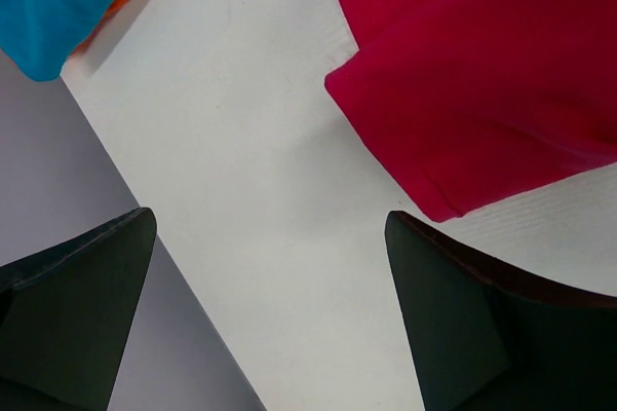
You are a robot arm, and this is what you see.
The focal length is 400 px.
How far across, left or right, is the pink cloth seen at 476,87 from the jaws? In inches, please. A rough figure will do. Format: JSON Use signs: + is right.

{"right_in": 3}

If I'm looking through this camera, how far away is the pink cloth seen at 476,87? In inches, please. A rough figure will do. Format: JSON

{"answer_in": 6}

